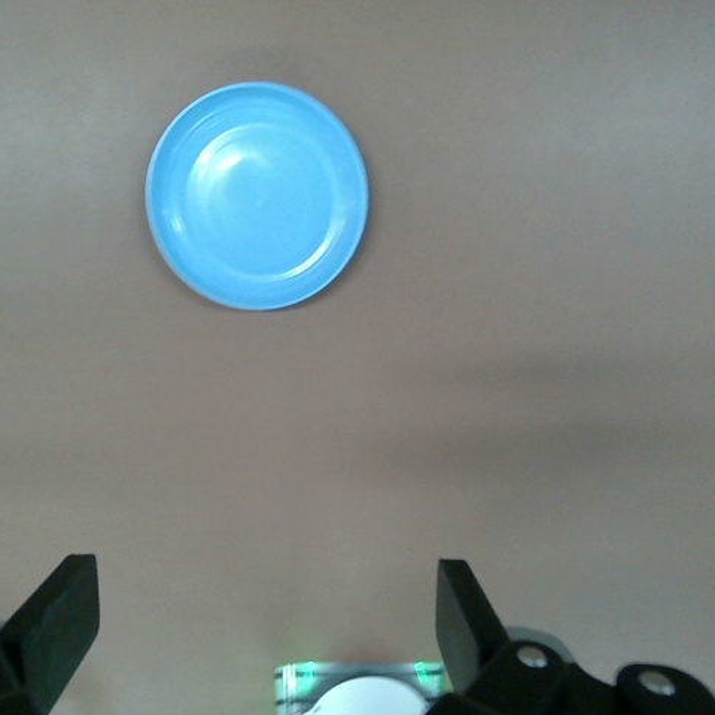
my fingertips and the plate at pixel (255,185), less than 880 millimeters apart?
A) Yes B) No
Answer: A)
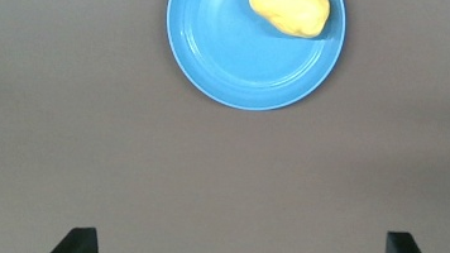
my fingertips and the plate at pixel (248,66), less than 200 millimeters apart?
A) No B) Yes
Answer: A)
